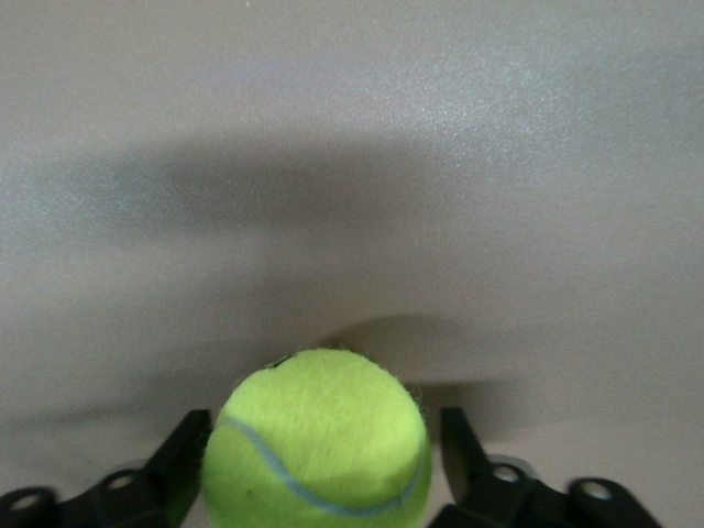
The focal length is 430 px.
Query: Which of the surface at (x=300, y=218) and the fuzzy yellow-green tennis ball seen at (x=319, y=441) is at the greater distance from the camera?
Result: The surface at (x=300, y=218)
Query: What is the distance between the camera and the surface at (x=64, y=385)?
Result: Approx. 16.4cm
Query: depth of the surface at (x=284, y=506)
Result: Approx. 10.4cm
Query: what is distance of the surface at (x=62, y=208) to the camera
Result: Approx. 14.8cm
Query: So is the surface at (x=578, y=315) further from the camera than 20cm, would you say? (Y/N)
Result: N
